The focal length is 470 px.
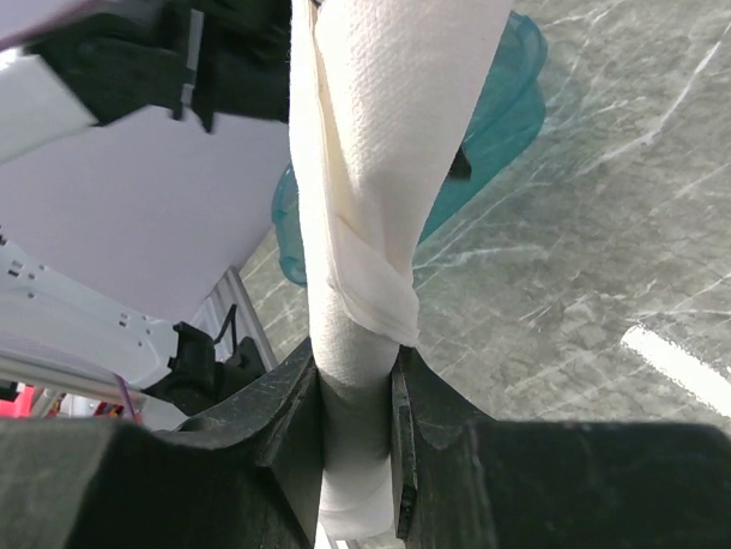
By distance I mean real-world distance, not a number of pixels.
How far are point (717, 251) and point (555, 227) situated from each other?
0.128 meters

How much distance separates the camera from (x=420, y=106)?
3.59 inches

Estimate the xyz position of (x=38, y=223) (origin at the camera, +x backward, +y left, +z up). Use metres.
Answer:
(-0.692, 0.477, 0.075)

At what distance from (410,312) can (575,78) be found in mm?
476

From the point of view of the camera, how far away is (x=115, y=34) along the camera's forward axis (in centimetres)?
27.0

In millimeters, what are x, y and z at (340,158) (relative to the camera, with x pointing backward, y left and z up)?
(-95, 5, 23)

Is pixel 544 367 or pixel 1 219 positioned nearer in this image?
pixel 544 367

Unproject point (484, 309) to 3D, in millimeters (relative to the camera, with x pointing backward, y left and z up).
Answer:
(-440, -112, -33)

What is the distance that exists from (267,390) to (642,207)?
380mm

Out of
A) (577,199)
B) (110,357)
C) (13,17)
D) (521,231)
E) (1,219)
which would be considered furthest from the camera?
(1,219)

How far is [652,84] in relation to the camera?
0.415 metres

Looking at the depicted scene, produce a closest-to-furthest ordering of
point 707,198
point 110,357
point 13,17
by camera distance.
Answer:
1. point 707,198
2. point 110,357
3. point 13,17

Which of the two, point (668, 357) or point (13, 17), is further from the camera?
point (13, 17)

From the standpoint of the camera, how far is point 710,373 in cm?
29.7

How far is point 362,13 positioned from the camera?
86 millimetres

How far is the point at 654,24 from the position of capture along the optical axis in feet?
1.448

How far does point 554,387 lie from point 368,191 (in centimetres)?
32.3

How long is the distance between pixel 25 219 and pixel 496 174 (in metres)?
0.657

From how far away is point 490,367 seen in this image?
41.1cm

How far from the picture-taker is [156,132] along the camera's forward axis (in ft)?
2.277

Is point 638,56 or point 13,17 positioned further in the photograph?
point 13,17

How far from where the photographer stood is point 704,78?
38.4 cm

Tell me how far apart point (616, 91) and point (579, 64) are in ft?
0.226
